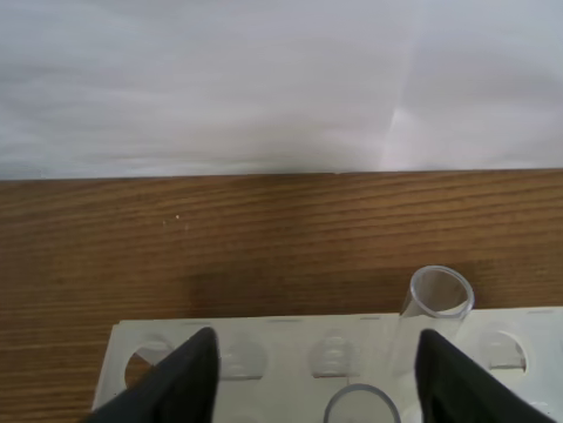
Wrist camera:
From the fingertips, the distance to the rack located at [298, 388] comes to 33 mm.
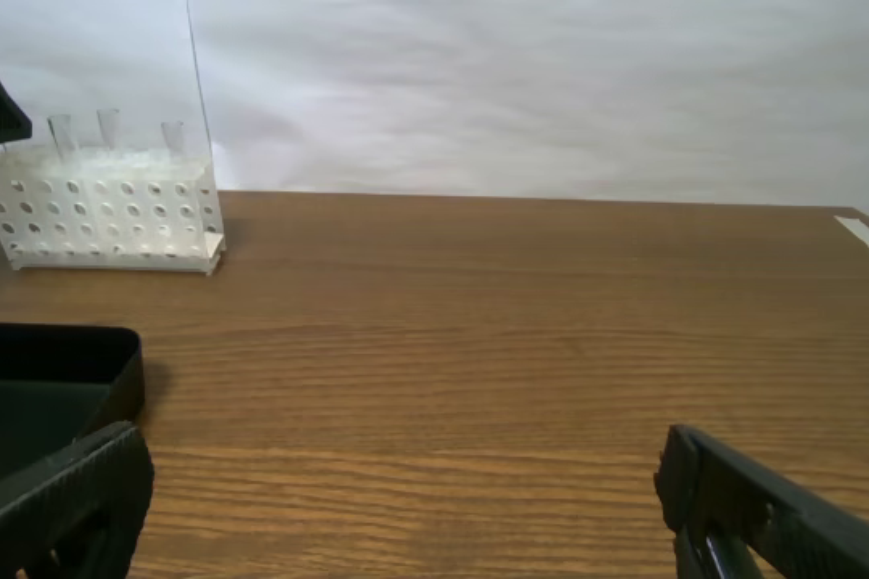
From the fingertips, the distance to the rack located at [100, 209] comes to 429 mm.
